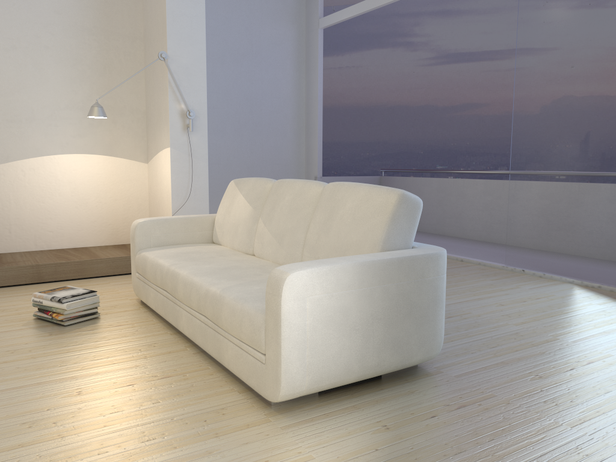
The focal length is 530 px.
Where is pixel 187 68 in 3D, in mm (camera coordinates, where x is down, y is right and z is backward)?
(-1415, -1047, -4655)

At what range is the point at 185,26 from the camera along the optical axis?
4.61 metres

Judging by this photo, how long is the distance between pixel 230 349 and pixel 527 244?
327 centimetres

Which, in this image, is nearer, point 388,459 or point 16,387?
point 388,459

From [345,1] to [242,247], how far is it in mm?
8737

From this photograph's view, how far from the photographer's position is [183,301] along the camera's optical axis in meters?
2.83

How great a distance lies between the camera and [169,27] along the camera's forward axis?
4.53m

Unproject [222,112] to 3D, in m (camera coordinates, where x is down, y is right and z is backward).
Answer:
(-1.53, -1.10, -6.87)

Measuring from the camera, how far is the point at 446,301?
372 centimetres

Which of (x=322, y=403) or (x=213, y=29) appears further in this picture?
(x=213, y=29)

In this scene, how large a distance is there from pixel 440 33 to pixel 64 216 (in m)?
7.66

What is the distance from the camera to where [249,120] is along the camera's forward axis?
7084 millimetres

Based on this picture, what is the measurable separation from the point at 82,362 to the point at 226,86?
4968mm

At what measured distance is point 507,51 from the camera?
9.54m

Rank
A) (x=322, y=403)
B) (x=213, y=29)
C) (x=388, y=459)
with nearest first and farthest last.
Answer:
(x=388, y=459)
(x=322, y=403)
(x=213, y=29)

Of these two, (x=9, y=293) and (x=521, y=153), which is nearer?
(x=9, y=293)

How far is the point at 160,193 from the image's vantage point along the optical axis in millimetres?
4965

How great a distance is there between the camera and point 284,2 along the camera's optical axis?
717 centimetres

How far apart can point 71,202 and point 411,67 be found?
7.18 metres

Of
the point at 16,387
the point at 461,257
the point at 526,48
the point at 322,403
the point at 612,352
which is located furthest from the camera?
the point at 461,257

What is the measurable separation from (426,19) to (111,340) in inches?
353

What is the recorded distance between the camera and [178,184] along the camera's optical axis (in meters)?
4.72

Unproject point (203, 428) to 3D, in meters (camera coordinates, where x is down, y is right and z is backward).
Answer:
(0.71, -0.38, -1.93)
